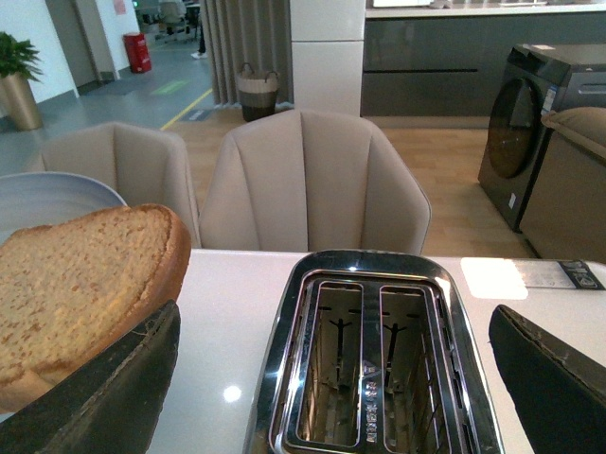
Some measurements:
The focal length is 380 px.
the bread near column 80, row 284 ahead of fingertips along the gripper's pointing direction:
8 centimeters
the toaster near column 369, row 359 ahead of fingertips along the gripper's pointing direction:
11 centimeters
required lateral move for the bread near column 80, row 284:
Left
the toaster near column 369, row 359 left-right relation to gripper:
Right
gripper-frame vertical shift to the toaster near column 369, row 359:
Down by 14 centimeters
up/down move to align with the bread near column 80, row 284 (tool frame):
Down by 5 centimeters
